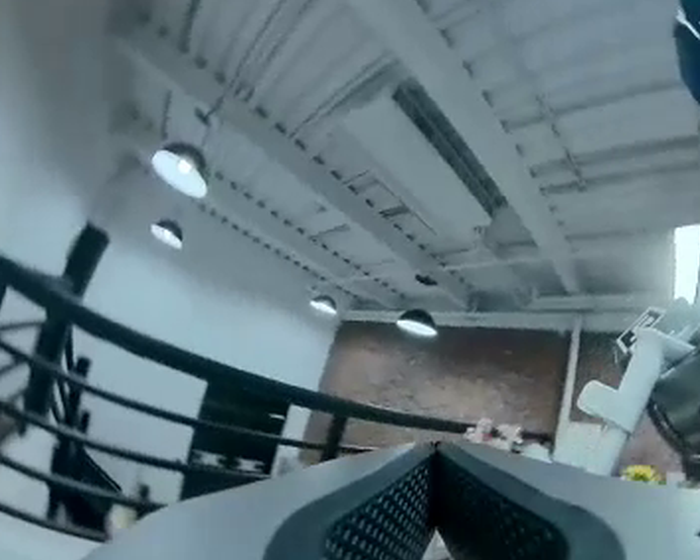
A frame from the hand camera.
Q: What is the distance between the camera and the point at 214,454? Report lengths in meters.
A: about 5.66 meters
Q: What's the distance between the point at 216,331 and the point at 430,167? Report lengths in meters.
A: about 5.30 meters
Q: Report the depth value at the point at 503,339. Report lengths in meters.
A: about 4.02 meters
Q: Estimate how far from the lens the point at 190,254 is. Report lengths in meters.
A: about 5.77 meters
Q: Give the depth of the point at 216,331 relative to the camera. Report lengths in meters.
A: about 5.94 meters
Q: Can you estimate how far the point at 190,254 is from the point at 449,341? Report lengths in meters.
A: about 5.07 meters
